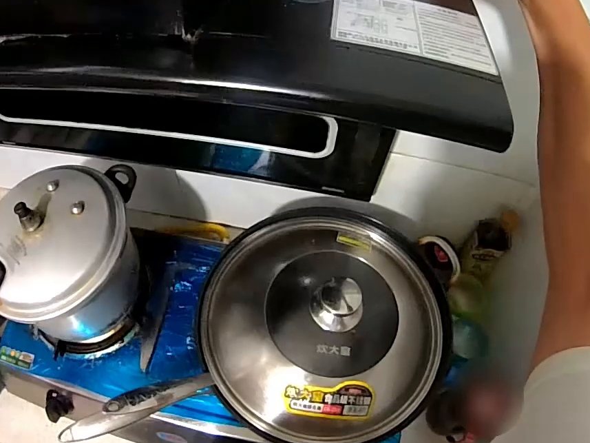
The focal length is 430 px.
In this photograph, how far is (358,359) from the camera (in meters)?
0.56

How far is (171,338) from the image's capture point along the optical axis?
639 mm

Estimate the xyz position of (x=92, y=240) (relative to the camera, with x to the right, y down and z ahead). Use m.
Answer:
(-0.250, 0.023, 0.484)

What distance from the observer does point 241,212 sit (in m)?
0.78

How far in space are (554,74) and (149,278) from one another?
66.1 centimetres

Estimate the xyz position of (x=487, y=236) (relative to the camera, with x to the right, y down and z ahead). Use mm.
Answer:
(331, 23, 672)

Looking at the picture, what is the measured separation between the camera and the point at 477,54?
197 mm

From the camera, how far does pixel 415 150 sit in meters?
0.62

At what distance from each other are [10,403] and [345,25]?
0.84 meters

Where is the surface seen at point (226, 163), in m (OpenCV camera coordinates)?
(-0.133, -0.115, 0.820)

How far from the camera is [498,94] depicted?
0.594 feet

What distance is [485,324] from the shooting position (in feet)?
2.34

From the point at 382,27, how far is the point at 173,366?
0.58 metres

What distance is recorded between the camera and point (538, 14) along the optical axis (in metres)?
0.24

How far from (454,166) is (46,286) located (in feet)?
2.01

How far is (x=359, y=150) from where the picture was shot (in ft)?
1.85
